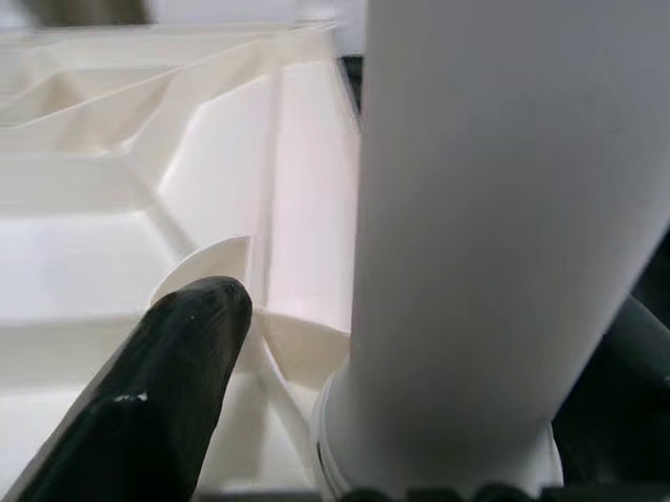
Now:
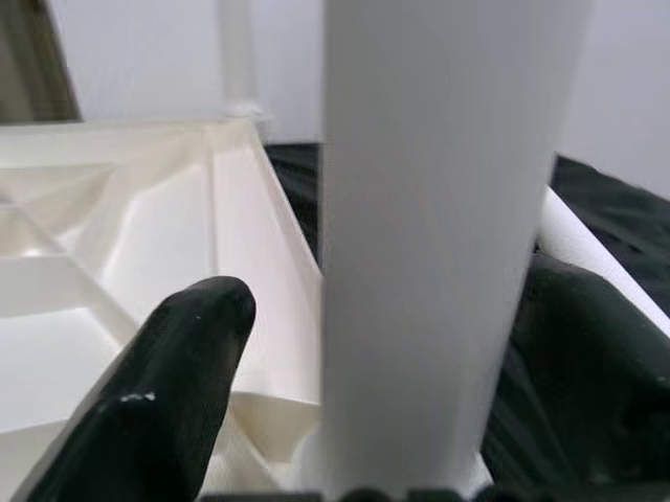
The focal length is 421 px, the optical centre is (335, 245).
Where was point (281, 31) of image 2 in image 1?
out of view
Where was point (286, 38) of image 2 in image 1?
out of view
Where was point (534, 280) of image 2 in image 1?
on the gripper
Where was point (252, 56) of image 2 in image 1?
out of view
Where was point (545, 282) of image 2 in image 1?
on the gripper
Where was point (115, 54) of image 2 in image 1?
out of view
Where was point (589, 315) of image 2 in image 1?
on the gripper
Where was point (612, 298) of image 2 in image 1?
on the gripper
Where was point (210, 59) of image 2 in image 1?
out of view
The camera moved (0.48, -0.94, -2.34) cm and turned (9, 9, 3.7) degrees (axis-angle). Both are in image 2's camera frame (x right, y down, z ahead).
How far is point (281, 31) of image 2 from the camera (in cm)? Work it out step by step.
Match in image 1: out of view, so can't triangulate
Depth by eye ≈ 44.9 cm
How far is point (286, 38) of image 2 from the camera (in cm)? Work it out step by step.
Match in image 1: out of view, so can't triangulate
Depth by eye ≈ 45.2 cm
